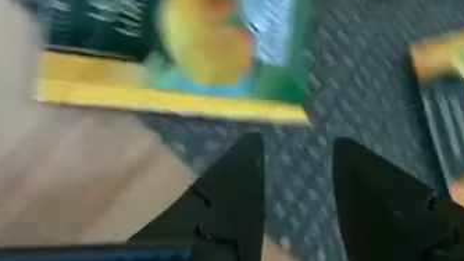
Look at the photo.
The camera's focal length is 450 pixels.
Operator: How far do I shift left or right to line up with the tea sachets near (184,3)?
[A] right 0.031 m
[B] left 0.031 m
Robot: B
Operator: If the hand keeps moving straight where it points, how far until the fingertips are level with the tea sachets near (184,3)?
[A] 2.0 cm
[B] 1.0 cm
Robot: A
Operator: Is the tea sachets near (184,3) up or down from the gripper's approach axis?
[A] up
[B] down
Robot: A
